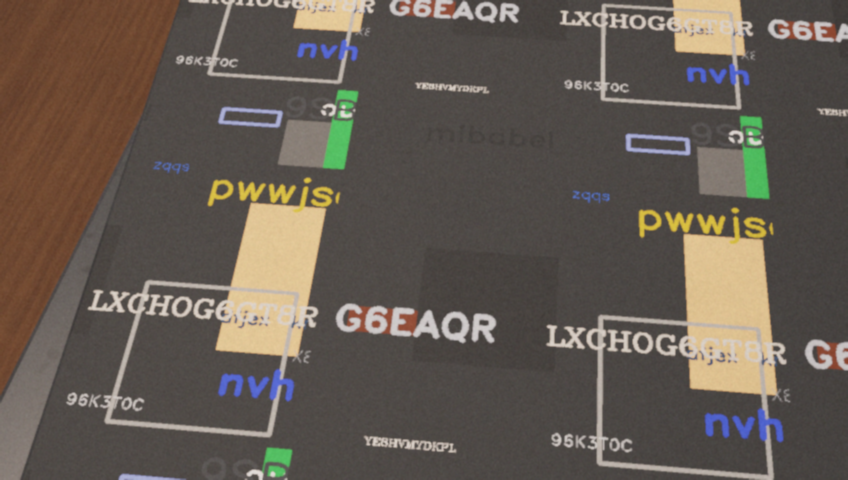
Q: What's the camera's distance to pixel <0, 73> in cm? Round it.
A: 145
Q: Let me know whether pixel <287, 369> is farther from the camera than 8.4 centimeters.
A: Yes.
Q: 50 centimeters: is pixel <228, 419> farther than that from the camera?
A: No.
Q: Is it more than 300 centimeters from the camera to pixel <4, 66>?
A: No.
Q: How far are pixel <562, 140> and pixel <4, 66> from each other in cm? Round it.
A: 136
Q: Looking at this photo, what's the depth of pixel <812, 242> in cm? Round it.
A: 21
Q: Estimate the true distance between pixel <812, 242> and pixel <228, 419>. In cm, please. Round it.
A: 11
